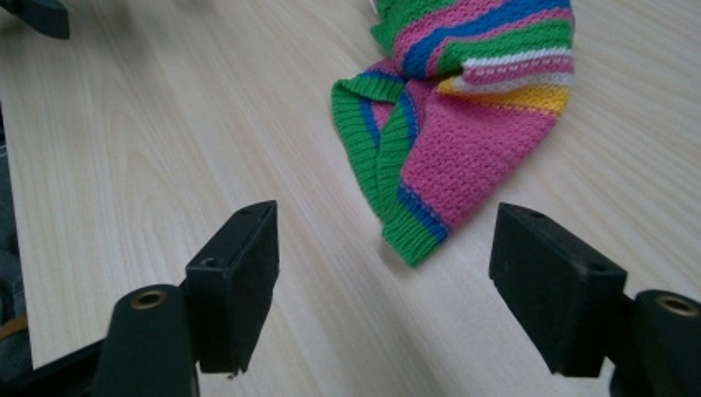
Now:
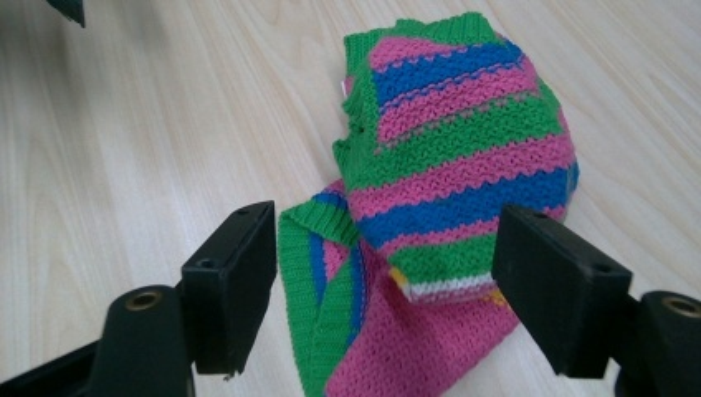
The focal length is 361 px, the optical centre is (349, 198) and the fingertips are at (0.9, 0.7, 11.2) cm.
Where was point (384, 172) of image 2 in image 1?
[424, 2]
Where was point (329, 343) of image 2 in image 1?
[393, 166]
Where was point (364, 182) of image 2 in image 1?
[408, 19]
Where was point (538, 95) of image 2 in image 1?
out of view
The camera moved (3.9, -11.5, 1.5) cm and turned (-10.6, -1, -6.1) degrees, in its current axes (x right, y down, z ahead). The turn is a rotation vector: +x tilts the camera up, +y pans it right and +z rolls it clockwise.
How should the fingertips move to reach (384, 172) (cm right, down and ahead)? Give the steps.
In image 1: (424, 2)
Lens distortion: small
With the camera's turn undone = (424, 2) rotated by (10.6, 1, 6.1) degrees = (468, -85)
Disparity in y = -85 - 172 = -257 px
Pixels from centre = -85 - 198 = -283 px
Depth = (focal length × move down - pixels from centre × move ahead) / disparity = (361 × (-11.5) - (-283) × 1.5) / (-257) = (-4151.5 - (-424.5)) / (-257) = -3727 / (-257) = 14.5 cm
Right of the camera = (x - centre x) × depth / focal length = (384 - 349) × 14.5 / 361 = 1.4 cm
Down from the camera = (y - centre y) × depth / focal length = (172 - 198) × 14.5 / 361 = -1.0 cm
From the fingertips = (right, down, depth) - fingertips = (1.4, -1.0, 14.5) - (0.9, 0.7, 11.2) = (0.5, -1.7, 3.3) cm
Would closing now pinch that exact spot? no
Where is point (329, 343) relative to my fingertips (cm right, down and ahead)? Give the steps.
In image 1: (393, 166)
Lens distortion: small
With the camera's turn undone = (393, 166) rotated by (10.6, 1, 6.1) degrees = (408, 102)
Disparity in y = 102 - 343 = -241 px
Pixels from centre = 102 - 198 = -96 px
Depth = (focal length × move down - pixels from centre × move ahead) / disparity = (361 × (-11.5) - (-96) × 1.5) / (-241) = (-4151.5 - (-144)) / (-241) = -4007.5 / (-241) = 16.6 cm
Right of the camera = (x - centre x) × depth / focal length = (329 - 349) × 16.6 / 361 = -0.9 cm
Down from the camera = (y - centre y) × depth / focal length = (343 - 198) × 16.6 / 361 = 6.7 cm
From the fingertips = (right, down, depth) - fingertips = (-0.9, 6.7, 16.6) - (0.9, 0.7, 11.2) = (-1.8, 6.0, 5.4) cm
Would closing now pinch that exact spot? no
